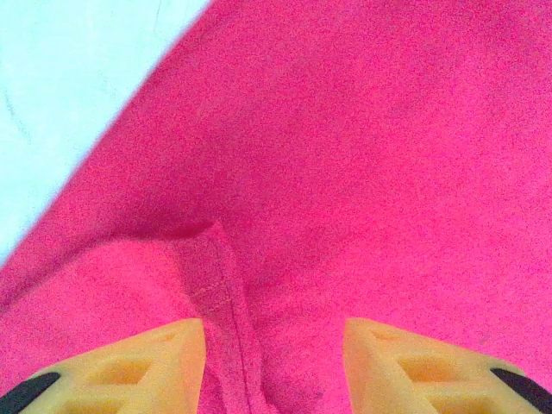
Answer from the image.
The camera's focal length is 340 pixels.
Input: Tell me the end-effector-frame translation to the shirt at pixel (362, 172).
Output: right: 3.1 centimetres, up: 3.2 centimetres and forward: 4.3 centimetres
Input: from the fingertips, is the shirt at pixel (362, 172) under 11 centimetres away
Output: yes
